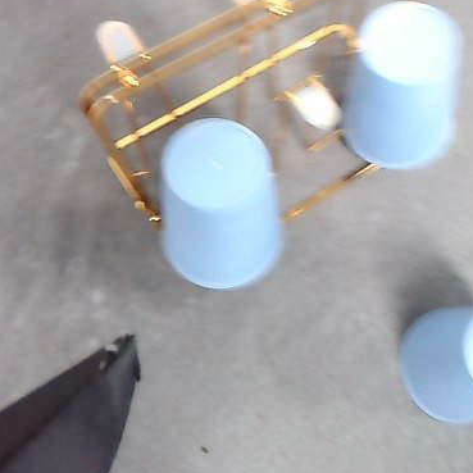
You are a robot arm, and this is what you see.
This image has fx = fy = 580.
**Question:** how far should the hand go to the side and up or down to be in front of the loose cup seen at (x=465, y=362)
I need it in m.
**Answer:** Go 0.079 m to the right and 0.113 m down.

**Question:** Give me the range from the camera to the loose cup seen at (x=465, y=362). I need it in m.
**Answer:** Depth: 0.311 m.

